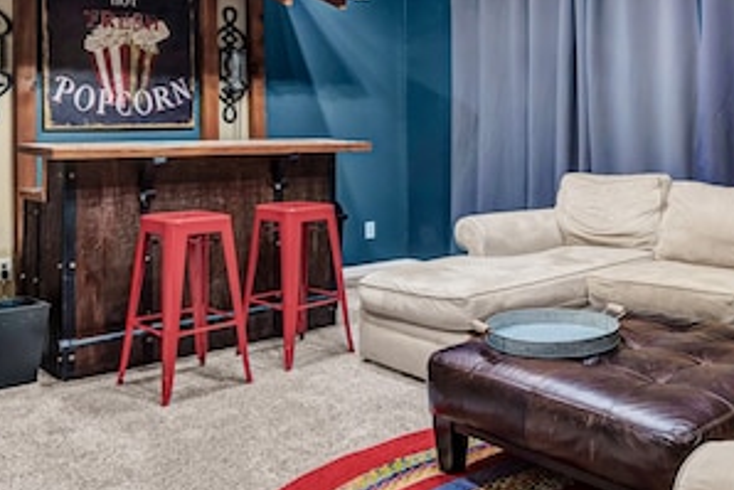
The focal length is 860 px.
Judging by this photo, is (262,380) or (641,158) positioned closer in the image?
(262,380)

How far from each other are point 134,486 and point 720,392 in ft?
5.88

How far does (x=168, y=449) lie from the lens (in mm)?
3139

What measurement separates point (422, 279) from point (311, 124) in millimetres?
2464

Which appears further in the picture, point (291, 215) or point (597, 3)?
point (597, 3)

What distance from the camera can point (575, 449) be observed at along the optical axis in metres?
2.20

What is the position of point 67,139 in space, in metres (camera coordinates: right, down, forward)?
(-1.61, -0.60, 4.94)

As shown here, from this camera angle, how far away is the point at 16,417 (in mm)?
3556

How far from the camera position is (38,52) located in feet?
15.8

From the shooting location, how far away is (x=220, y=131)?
552 cm

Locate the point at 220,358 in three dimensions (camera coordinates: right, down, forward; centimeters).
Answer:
(-67, 52, 427)

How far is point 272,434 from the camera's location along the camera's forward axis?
10.6 ft

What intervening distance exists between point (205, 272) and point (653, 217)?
2243 mm

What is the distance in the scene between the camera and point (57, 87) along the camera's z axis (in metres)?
4.91

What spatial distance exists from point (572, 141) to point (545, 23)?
766mm

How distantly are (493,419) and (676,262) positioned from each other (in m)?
1.97

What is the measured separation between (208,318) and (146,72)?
5.63 feet

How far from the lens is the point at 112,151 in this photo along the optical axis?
3896 mm

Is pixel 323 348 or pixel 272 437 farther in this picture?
pixel 323 348

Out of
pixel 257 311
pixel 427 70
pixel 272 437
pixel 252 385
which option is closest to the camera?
pixel 272 437

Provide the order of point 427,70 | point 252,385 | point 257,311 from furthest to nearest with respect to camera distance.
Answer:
point 427,70
point 257,311
point 252,385

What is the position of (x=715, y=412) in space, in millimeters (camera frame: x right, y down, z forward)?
(863, 416, 2062)

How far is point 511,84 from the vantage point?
539 centimetres
